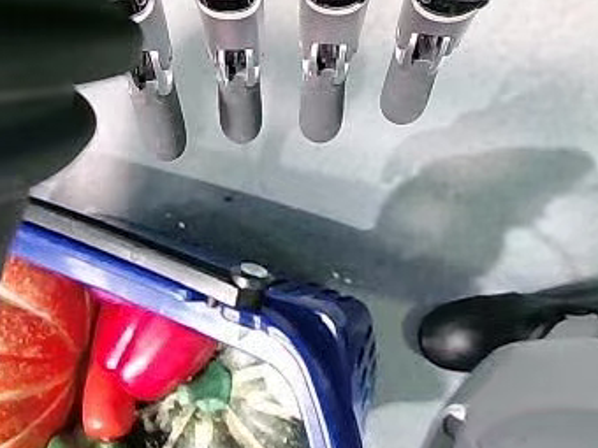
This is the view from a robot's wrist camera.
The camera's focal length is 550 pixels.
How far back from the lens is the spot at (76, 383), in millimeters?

475

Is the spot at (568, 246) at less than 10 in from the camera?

No.

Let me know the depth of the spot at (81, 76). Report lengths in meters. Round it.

0.06

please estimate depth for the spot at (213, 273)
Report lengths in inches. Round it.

11

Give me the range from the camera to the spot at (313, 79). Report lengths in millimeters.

182

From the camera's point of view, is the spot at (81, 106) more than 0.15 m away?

No.

